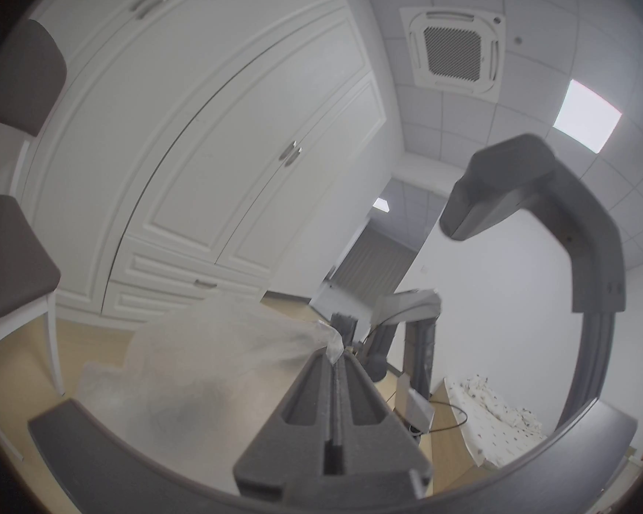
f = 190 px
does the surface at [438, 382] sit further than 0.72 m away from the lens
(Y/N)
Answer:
Y
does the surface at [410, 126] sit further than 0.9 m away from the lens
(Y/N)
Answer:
Y
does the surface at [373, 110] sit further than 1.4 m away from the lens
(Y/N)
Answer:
N
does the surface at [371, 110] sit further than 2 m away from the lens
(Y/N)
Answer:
N
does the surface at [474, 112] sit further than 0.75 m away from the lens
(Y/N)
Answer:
Y
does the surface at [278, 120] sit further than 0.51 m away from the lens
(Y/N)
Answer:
Y
